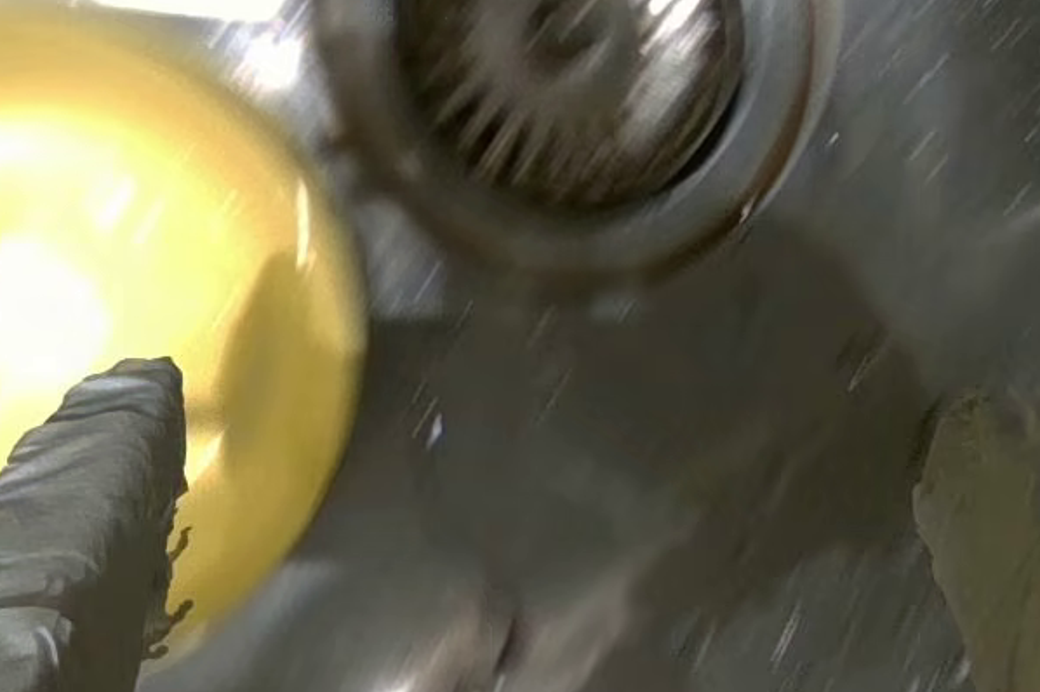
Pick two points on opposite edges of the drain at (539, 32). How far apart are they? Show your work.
True span ≈ 8.0 cm
Edge pixels: (395, 32), (740, 32)
Span in the image = 740 - 395 = 345 px
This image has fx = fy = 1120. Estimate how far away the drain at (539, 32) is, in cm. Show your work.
Distance = focal length * true span / span in the image = 1120 * 8.0 / 345 = 26.0 cm
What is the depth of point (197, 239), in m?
0.248
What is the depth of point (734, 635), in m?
0.294
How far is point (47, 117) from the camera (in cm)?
23.8
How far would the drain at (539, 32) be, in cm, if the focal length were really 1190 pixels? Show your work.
Distance = focal length * true span / span in the image = 1190 * 8.0 / 345 = 27.6 cm
